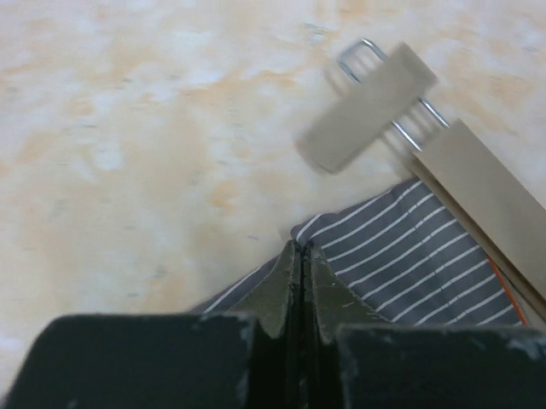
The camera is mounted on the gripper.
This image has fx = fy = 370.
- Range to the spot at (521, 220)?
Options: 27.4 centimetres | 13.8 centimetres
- 13.8 centimetres
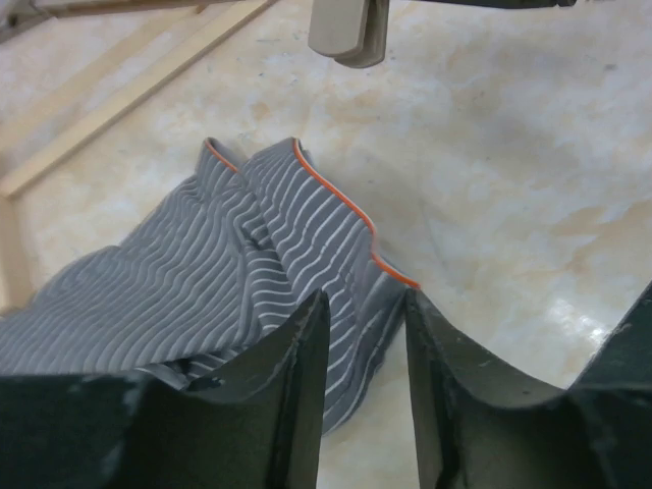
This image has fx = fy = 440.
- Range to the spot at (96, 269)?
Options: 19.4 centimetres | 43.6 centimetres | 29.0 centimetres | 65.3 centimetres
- 29.0 centimetres
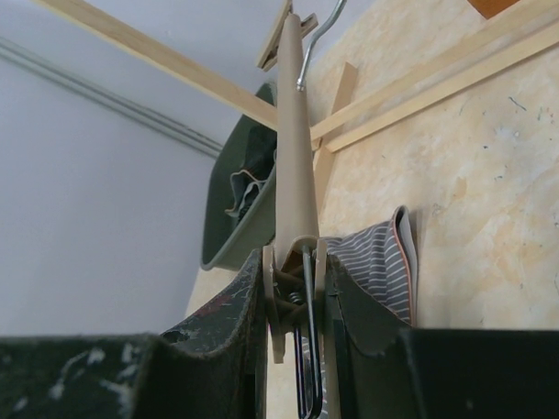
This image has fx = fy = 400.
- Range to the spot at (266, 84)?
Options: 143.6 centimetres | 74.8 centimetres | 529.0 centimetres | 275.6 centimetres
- 74.8 centimetres
